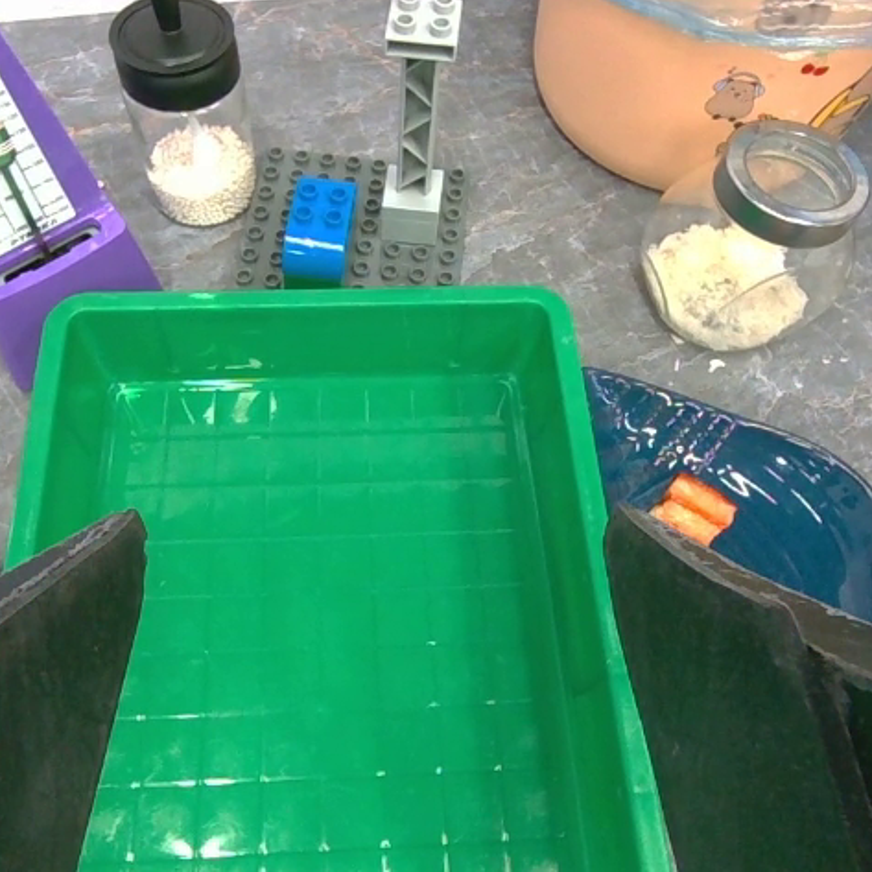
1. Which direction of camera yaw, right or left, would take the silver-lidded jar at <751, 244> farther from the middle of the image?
left
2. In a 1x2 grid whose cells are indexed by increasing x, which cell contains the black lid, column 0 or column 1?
column 0
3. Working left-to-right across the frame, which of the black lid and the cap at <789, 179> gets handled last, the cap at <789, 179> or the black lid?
the cap
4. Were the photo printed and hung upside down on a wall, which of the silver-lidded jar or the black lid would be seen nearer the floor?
the black lid
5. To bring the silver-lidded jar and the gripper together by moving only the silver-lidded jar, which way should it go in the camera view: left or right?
left
